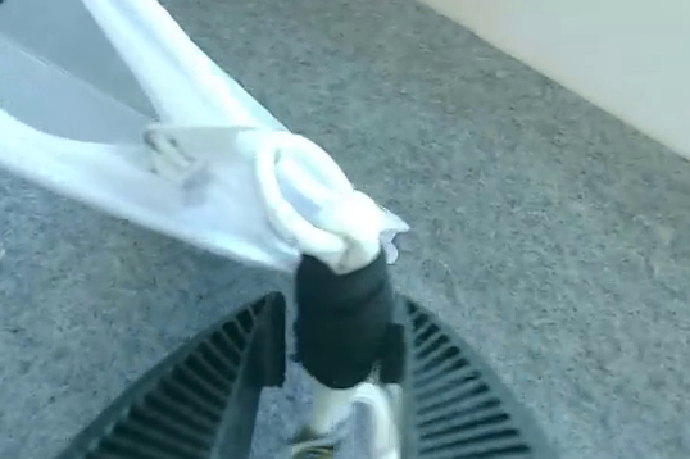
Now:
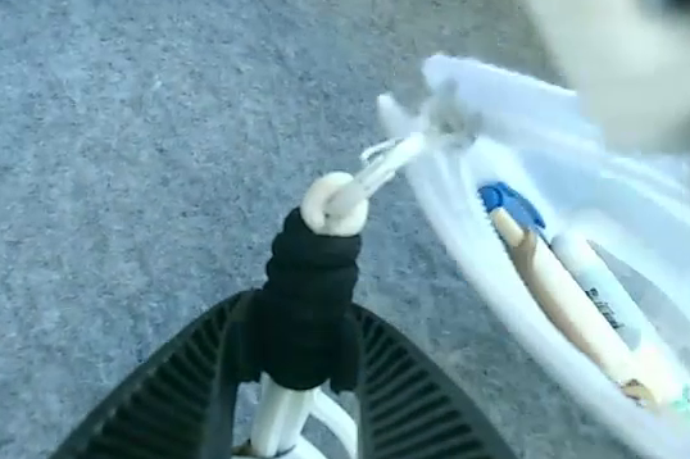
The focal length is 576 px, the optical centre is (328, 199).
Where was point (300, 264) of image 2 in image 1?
moved
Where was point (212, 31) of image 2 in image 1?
hidden
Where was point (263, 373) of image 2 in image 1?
on the gripper
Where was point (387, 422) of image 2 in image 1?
on the gripper
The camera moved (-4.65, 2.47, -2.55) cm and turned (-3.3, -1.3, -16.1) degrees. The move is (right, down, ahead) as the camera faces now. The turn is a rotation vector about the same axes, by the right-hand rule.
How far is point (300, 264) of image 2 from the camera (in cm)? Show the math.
Same point in image 1: it moved, so can't triangulate
Depth by eye ≈ 11.2 cm
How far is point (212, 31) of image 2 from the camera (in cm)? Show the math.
Same point in image 1: hidden, so can't triangulate
Depth by eye ≈ 31.5 cm
